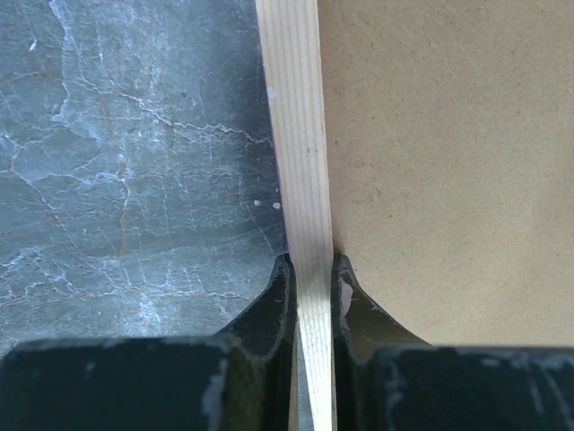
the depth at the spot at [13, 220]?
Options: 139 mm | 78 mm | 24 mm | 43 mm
139 mm
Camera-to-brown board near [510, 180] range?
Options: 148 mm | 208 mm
148 mm
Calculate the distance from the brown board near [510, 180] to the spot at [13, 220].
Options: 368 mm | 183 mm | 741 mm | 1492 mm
183 mm
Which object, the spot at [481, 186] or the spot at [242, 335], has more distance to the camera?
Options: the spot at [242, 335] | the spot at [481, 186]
the spot at [481, 186]
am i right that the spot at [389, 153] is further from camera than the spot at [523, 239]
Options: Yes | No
No
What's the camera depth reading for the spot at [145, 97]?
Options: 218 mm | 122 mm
122 mm
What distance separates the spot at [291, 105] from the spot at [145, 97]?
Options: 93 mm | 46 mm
46 mm
